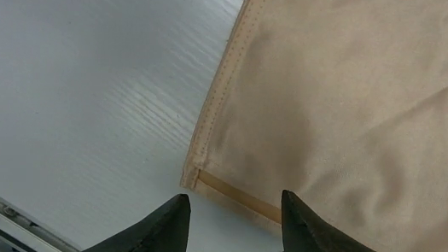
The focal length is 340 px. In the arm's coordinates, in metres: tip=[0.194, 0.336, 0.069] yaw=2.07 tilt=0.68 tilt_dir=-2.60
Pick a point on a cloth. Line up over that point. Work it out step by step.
Cloth: at (363, 96)
Spot straight below the gripper: (240, 178)
Gap right in the image ~ 0.065 m
Gap up in the image ~ 0.043 m
Image right, in the arm's axes = (cos(yaw), sin(yaw)) = (cos(2.07), sin(2.07)) = (-0.479, 0.878)
Image up, in the arm's axes = (-sin(yaw), cos(yaw)) = (-0.878, -0.479)
Move = gap right * image right + gap up * image up = 0.065 * (-0.479, 0.878) + 0.043 * (-0.878, -0.479) = (-0.069, 0.036) m
Goal = tip + move = (0.194, 0.336) + (-0.069, 0.036) = (0.125, 0.372) m
Distance to move = sqrt((-0.069)**2 + 0.036**2) = 0.078 m
Lined up already (within 0.02 m)? 0.078 >= 0.02, so no
